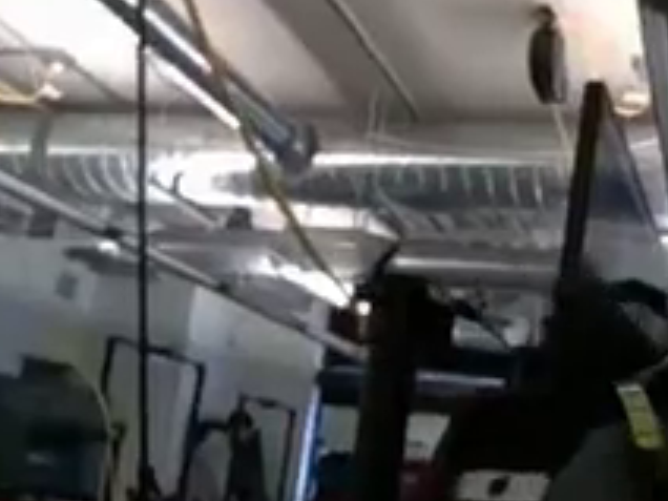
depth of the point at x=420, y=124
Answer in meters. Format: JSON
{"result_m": 4.730}

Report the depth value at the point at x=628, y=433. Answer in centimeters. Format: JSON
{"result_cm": 9.9}

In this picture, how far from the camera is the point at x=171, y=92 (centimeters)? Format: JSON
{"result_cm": 479.5}

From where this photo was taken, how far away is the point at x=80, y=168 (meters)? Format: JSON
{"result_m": 4.982}

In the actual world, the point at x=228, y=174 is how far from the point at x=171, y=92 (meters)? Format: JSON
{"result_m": 0.461}

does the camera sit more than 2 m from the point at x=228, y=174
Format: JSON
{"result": true}

